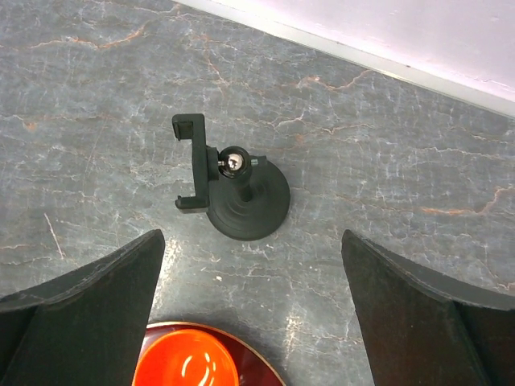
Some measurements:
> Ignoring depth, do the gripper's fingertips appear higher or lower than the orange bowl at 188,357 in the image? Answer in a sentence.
In the image, the gripper's fingertips appear higher than the orange bowl at 188,357.
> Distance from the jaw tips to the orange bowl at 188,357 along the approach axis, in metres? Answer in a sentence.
Counting only the direction the gripper points, the orange bowl at 188,357 is ahead of the jaw tips by 0.006 metres.
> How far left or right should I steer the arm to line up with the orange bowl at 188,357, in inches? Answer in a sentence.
To line the gripper up with the orange bowl at 188,357, it needs to move 2.9 inches left.
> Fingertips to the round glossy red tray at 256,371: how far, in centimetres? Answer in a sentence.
From the fingertips, the distance to the round glossy red tray at 256,371 comes to 28.5 centimetres.
